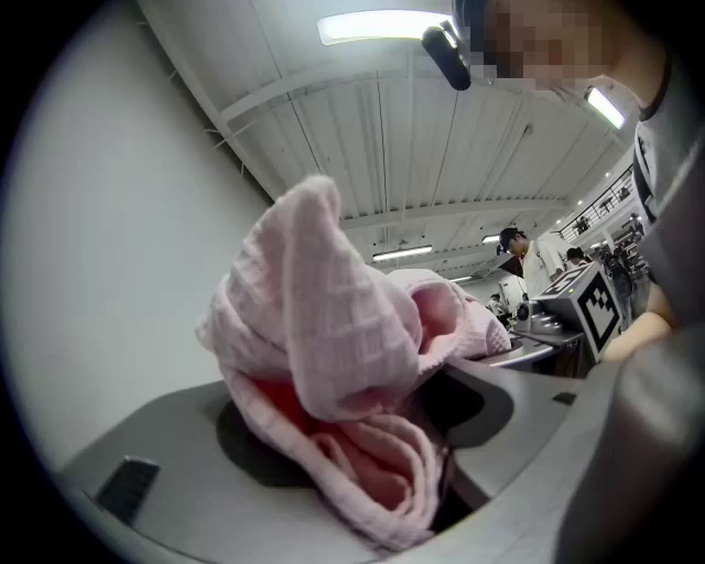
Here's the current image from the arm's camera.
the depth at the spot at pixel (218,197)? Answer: 98.3 cm
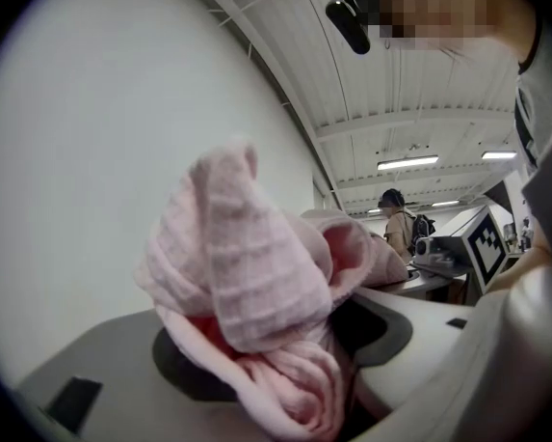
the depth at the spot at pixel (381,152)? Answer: 216.4 cm
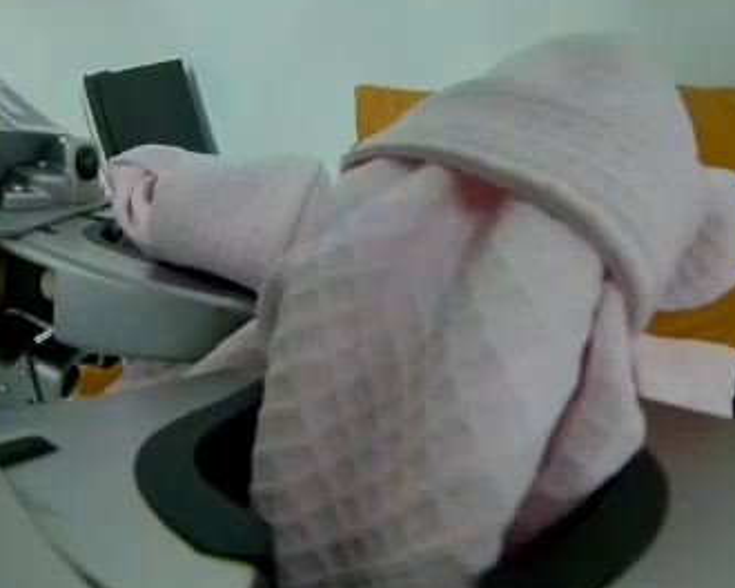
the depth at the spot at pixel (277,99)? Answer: 74.3 cm
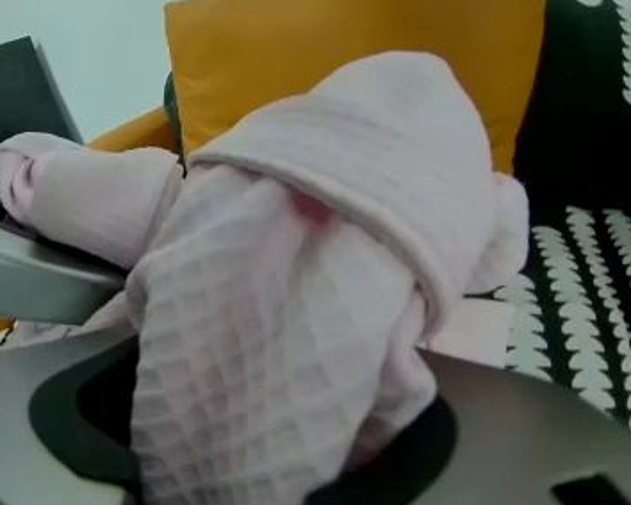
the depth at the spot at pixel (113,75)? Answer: 54.5 cm
